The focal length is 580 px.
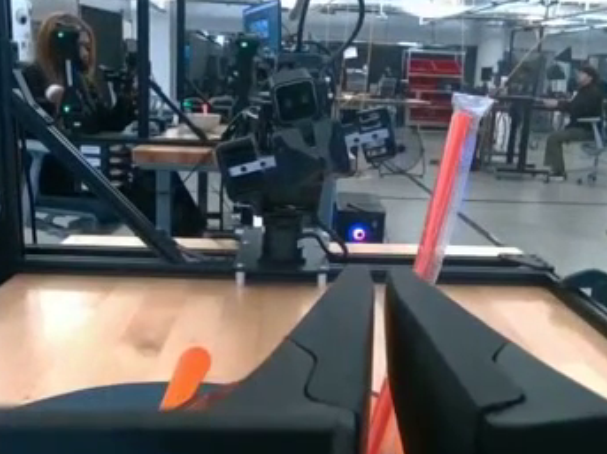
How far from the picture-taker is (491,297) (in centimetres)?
77.1

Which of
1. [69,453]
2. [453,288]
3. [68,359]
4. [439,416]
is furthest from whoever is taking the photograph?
[453,288]

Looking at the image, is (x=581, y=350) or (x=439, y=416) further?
(x=581, y=350)

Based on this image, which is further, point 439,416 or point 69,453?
point 439,416

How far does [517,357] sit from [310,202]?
690 mm

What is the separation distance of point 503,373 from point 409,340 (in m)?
0.022

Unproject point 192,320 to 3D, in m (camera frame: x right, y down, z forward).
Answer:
(-0.130, 0.109, 0.679)

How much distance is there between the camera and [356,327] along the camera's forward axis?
0.079 metres

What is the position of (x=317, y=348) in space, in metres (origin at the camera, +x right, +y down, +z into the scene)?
(0.002, 0.015, 0.073)

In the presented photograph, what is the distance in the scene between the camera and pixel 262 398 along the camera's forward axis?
0.200ft

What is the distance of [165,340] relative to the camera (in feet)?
2.059

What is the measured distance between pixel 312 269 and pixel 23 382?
387mm

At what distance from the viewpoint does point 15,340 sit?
615 millimetres

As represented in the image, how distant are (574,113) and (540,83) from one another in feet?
1.298

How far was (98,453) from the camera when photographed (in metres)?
0.036

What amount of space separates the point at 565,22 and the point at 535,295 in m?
4.979

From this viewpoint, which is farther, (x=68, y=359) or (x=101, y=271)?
(x=101, y=271)

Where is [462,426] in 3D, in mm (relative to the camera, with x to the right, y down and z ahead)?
(18, 23, 66)

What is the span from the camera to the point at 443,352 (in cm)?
7.3

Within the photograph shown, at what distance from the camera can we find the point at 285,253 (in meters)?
0.802

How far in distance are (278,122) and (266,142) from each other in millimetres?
26

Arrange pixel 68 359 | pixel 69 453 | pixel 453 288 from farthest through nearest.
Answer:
pixel 453 288
pixel 68 359
pixel 69 453

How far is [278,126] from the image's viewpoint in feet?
1.947
